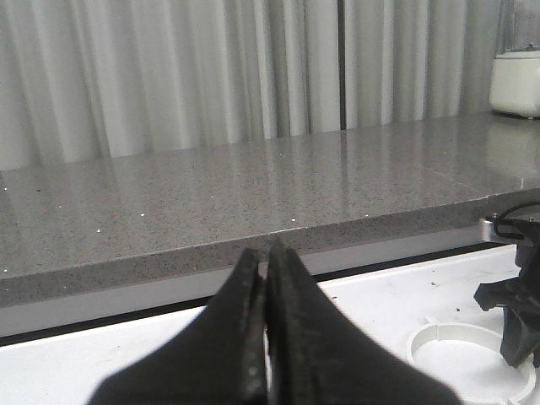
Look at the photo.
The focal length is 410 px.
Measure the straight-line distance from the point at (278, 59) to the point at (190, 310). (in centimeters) 83
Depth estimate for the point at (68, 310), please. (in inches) 22
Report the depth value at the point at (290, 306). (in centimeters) 8
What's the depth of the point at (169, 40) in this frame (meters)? 1.09
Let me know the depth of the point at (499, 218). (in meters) 0.46
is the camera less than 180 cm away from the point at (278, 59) Yep.
